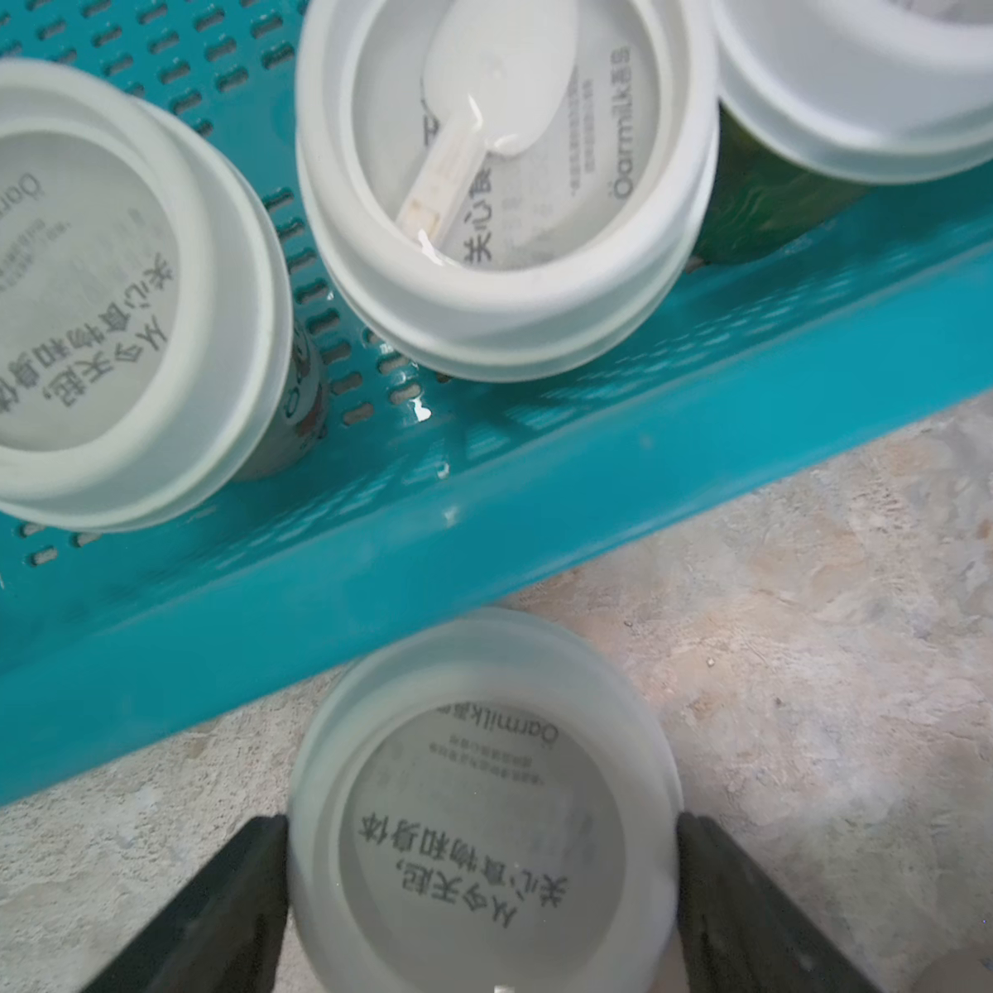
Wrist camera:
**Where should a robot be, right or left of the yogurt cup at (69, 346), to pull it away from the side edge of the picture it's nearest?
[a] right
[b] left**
a

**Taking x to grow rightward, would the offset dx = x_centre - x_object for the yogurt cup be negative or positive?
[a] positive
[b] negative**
a

